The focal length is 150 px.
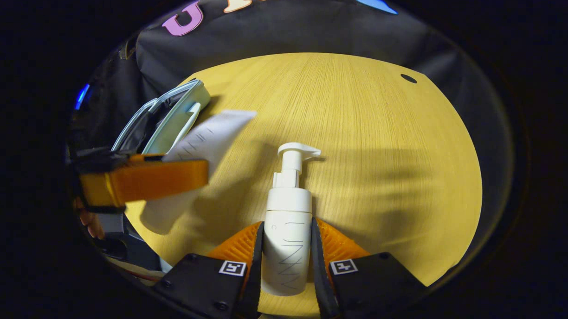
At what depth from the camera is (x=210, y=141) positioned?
12.4 centimetres

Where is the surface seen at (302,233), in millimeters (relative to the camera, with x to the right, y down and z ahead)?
(16, 71, 112)

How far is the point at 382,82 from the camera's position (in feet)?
0.85

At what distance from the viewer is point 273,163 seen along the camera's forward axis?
0.631 ft

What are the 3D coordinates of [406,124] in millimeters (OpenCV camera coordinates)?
(211, -72, 187)

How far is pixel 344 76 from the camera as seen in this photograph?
0.29 meters

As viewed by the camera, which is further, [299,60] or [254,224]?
[299,60]

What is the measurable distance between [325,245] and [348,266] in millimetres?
38

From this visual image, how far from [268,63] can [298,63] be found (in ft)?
0.36

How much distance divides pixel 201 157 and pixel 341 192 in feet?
0.49

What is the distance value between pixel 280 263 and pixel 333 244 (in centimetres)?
4.9

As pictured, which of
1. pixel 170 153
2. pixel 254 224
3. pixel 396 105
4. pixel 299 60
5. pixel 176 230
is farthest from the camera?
pixel 299 60

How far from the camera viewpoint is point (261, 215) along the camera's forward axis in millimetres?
159

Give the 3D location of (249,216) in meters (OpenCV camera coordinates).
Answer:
(-0.040, 0.076, 0.160)

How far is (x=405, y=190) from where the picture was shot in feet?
0.45

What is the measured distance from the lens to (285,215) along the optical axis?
118 mm

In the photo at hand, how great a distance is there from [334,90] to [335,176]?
0.21 meters

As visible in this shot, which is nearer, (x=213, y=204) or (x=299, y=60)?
(x=213, y=204)

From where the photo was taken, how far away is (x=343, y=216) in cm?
14.1

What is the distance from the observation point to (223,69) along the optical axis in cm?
47.1

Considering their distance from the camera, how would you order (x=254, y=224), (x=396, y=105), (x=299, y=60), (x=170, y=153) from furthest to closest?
1. (x=299, y=60)
2. (x=396, y=105)
3. (x=254, y=224)
4. (x=170, y=153)

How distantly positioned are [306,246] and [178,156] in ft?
0.46

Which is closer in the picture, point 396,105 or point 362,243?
point 362,243
